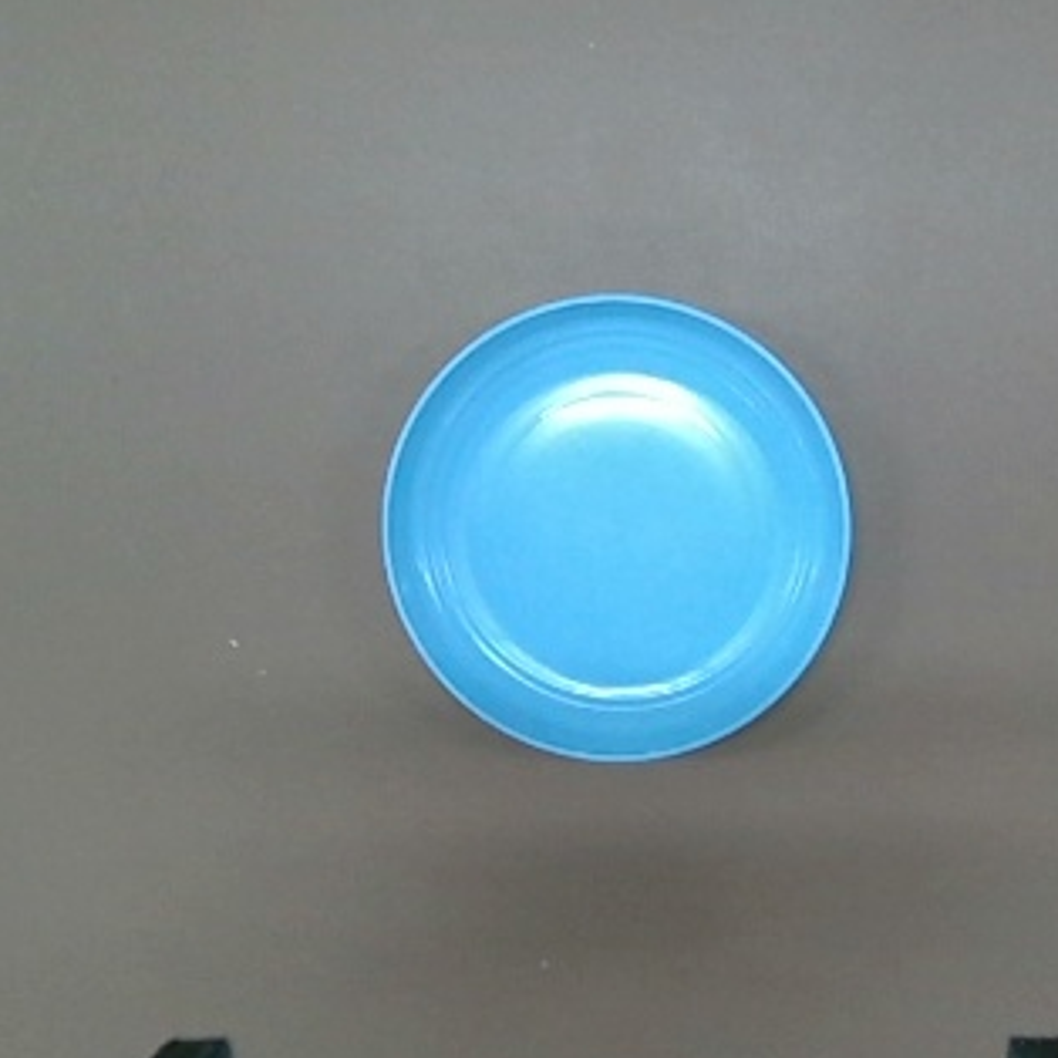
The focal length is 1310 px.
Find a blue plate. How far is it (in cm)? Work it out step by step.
Pixel: (618, 534)
Edge pixels: (385, 529), (850, 529)
Apparent span = 850 - 385 = 465 px
Real span ≈ 19.7 cm
Depth = focal length · real span / apparent span = 1310 · 19.7 / 465 = 55.5 cm
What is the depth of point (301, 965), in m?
0.600
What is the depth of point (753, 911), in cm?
59.5
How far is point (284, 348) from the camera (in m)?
0.567
